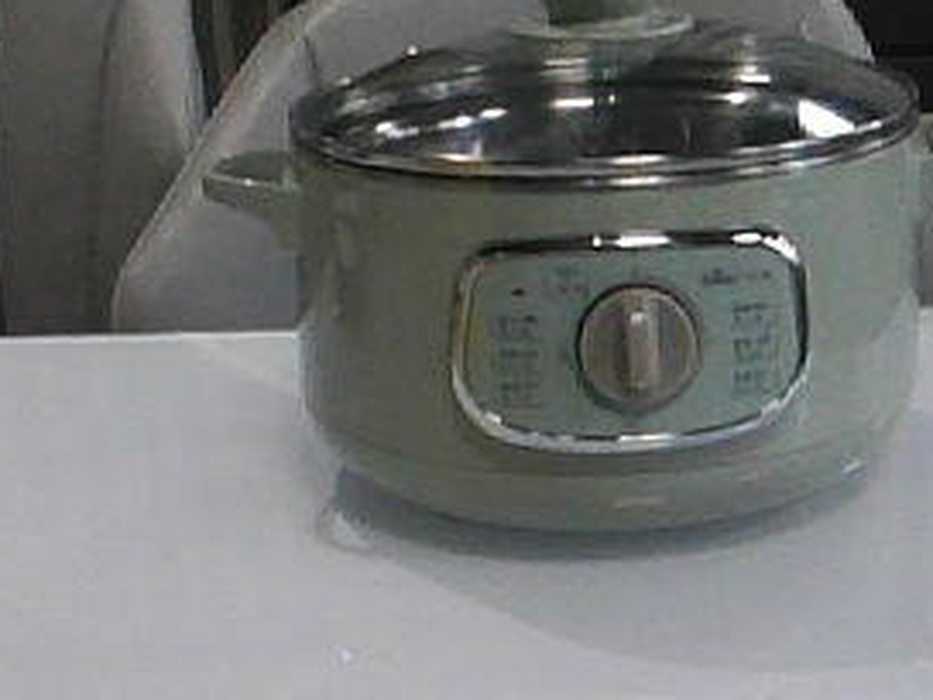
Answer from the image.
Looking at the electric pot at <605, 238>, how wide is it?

Approx. 254 millimeters

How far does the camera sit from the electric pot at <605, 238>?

Approx. 554 millimeters

